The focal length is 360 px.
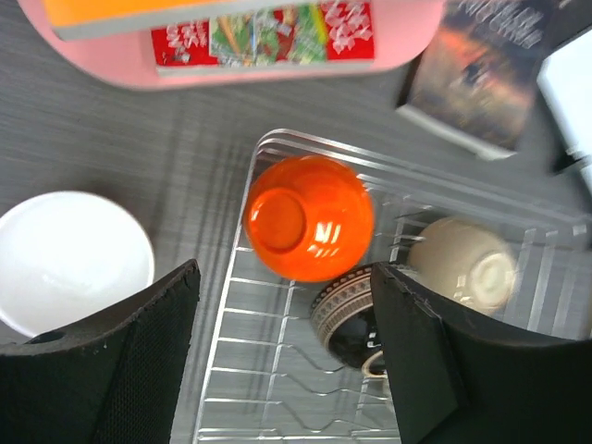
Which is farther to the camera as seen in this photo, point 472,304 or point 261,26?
point 472,304

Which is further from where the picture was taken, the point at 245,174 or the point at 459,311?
the point at 245,174

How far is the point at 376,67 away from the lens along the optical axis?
1.195 ft

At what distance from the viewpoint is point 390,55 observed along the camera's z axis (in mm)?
368

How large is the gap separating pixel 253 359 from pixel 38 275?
0.215m

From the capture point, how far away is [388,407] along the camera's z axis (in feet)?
1.459

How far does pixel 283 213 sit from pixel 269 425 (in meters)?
0.268

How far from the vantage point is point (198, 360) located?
0.366m

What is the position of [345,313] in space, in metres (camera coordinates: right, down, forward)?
(0.038, 0.070, 0.287)

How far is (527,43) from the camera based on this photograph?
41.7 cm

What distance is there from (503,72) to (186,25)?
1.150ft

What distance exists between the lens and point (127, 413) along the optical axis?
0.080 m

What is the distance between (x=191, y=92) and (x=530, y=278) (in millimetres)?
494

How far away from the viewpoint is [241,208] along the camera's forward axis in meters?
0.358

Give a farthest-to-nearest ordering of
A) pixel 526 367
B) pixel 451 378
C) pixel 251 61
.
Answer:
pixel 251 61 → pixel 451 378 → pixel 526 367

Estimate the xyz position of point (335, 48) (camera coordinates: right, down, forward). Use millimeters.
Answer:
(34, -157, 324)

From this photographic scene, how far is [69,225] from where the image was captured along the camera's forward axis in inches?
10.89

